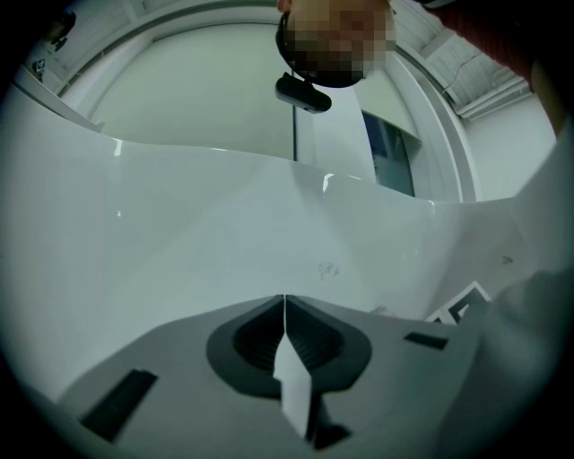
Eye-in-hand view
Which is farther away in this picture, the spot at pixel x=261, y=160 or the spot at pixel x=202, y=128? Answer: spot at pixel x=202, y=128
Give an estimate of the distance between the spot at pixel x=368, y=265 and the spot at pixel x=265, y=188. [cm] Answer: 28.5
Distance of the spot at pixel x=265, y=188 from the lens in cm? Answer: 25.3
